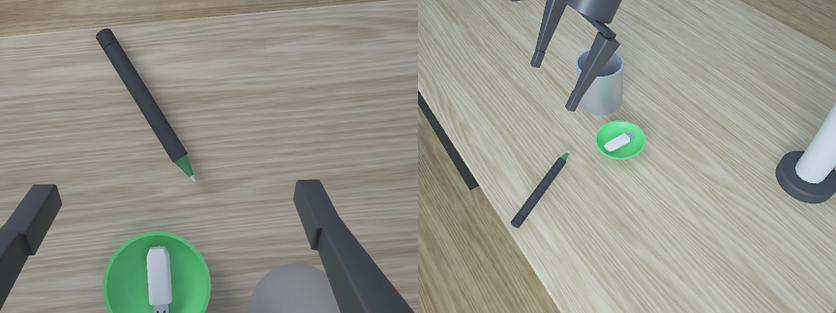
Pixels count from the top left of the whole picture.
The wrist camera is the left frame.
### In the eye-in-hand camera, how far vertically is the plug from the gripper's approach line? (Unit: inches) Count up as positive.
-5.6

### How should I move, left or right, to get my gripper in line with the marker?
left

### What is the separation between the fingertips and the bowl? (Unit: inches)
6.9

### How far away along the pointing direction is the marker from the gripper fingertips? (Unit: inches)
5.6

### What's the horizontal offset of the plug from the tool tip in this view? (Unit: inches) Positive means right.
-0.9

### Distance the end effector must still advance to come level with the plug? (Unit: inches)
2.6

